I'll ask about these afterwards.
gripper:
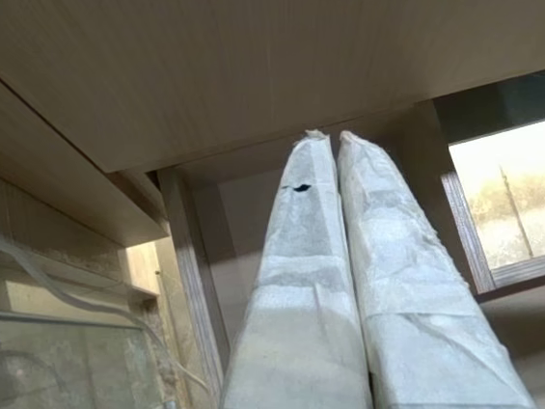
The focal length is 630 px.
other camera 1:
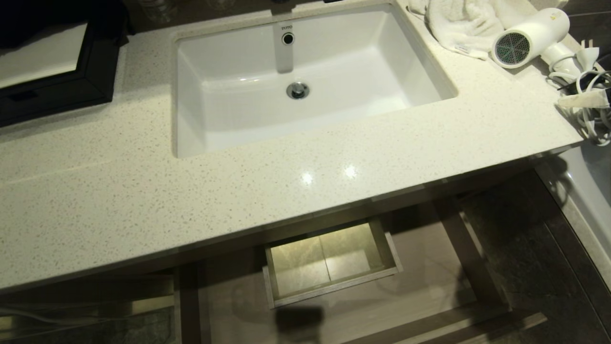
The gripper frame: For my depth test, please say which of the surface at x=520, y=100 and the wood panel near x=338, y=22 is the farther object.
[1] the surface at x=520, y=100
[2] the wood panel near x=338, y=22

1

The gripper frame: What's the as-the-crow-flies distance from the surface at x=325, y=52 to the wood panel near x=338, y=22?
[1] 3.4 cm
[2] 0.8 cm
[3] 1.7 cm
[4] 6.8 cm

1

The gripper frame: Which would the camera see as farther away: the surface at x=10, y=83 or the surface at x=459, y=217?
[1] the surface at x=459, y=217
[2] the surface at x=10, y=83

1

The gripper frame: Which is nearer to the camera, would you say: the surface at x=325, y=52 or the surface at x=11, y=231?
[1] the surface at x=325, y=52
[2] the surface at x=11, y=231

1

